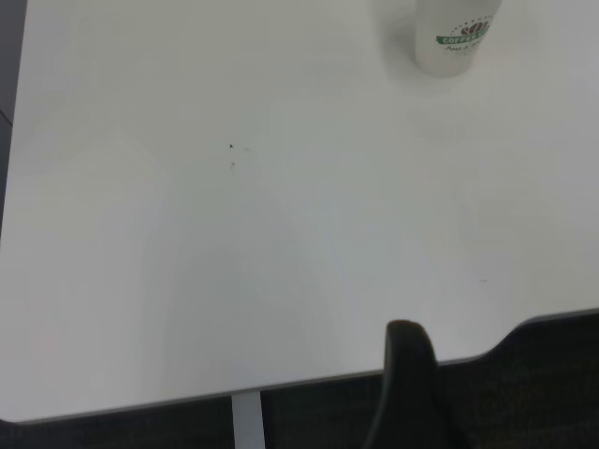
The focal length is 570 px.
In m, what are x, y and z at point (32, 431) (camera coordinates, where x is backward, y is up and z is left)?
(-1.384, -0.480, 0.654)

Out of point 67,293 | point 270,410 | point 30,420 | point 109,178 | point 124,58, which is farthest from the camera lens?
point 270,410

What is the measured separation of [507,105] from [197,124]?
0.306 m

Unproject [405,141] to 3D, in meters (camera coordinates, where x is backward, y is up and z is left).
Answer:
(-0.553, 0.087, -0.096)

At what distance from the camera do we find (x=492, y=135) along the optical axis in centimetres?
55.0

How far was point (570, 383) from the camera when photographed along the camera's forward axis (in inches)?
53.14

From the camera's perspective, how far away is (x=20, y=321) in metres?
0.493

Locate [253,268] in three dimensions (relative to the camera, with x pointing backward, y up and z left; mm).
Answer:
(-503, -33, 46)

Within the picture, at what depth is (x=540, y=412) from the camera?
1327mm

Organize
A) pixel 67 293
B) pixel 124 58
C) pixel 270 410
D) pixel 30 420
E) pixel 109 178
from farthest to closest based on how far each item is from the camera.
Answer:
1. pixel 270 410
2. pixel 124 58
3. pixel 109 178
4. pixel 67 293
5. pixel 30 420

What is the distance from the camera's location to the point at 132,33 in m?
0.634

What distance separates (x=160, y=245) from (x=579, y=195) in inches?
14.89

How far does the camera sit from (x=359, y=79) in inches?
23.24

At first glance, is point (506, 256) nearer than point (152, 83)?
Yes

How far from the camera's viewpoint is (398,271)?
0.494 meters

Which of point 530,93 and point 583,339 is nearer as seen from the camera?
point 530,93

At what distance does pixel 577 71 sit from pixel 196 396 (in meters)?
0.478

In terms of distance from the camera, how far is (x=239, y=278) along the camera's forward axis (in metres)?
0.499

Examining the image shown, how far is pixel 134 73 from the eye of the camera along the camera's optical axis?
1.996 feet

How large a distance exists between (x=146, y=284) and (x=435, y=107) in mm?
324

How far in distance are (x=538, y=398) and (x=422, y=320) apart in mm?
1023

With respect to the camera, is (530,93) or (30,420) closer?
(30,420)

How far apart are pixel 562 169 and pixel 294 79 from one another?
10.81 inches
